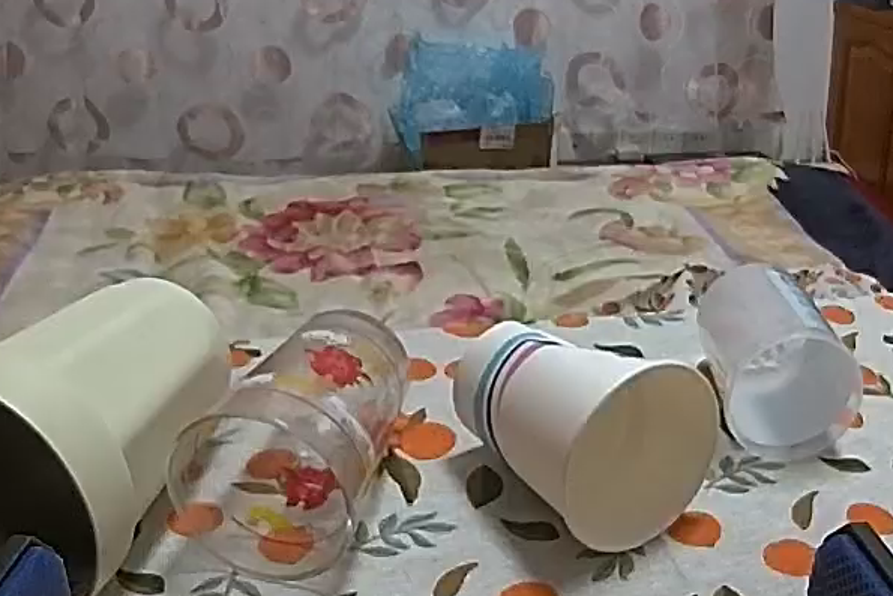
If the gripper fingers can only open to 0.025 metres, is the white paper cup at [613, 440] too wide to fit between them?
yes
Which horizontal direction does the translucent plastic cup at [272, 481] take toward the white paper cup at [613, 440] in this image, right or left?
right
